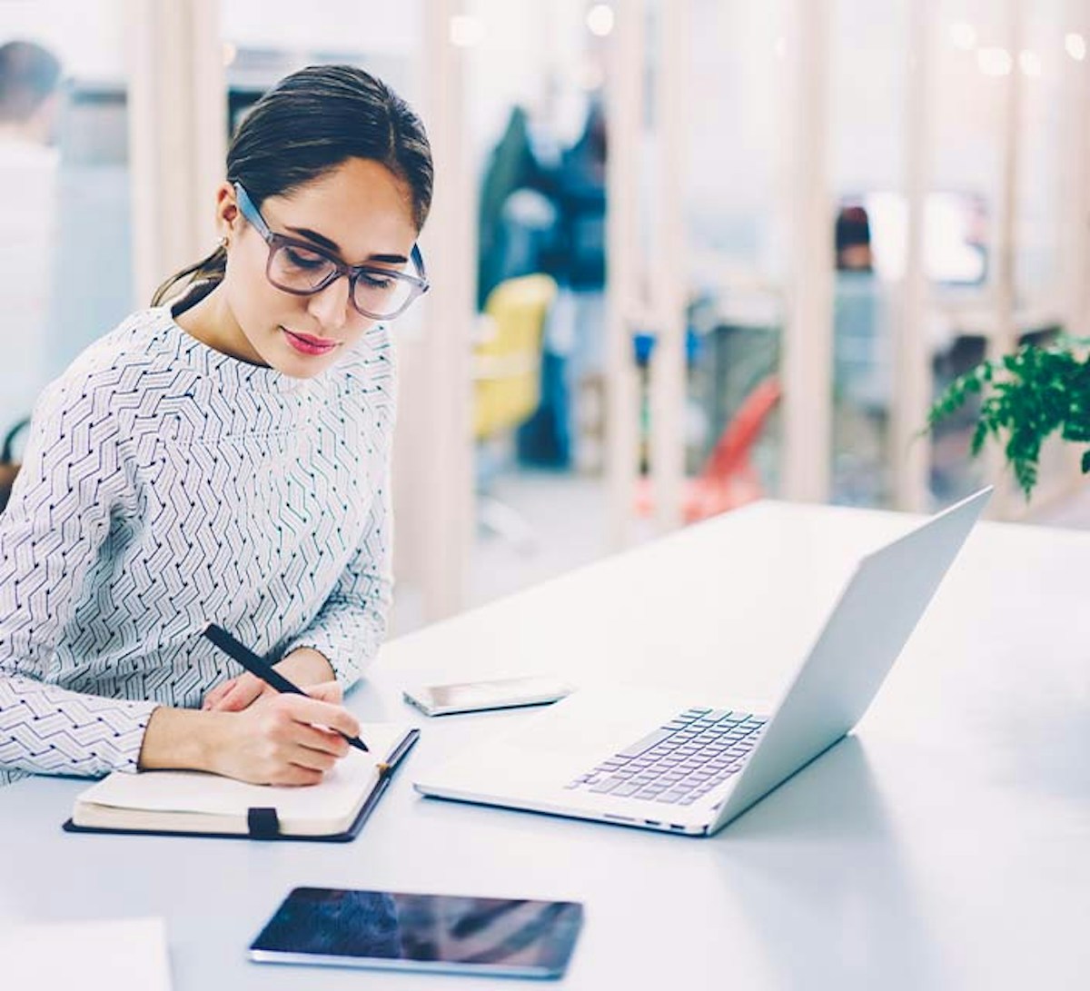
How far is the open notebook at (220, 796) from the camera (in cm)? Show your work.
Edges: (64, 826), (403, 761)
Physical span across the view ≈ 26.0 cm
Span in pixels = sqrt((403 - 64)^2 + (826 - 761)^2) = 345 px
Focal length ≈ 1610 px
Depth = focal length * physical span / span in pixels = 1610 * 26.0 / 345 = 121.3 cm
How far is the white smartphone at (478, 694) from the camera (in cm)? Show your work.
Edges: (406, 703), (573, 689)
Physical span across the view ≈ 16.0 cm
Span in pixels = sqrt((573 - 406)^2 + (703 - 689)^2) = 168 px
Depth = focal length * physical span / span in pixels = 1610 * 16.0 / 168 = 153.3 cm
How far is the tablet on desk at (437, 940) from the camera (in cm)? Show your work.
Edges: (263, 925), (578, 942)
Physical span across the view ≈ 19.9 cm
Span in pixels = sqrt((578 - 263)^2 + (942 - 925)^2) = 315 px
Depth = focal length * physical span / span in pixels = 1610 * 19.9 / 315 = 101.7 cm
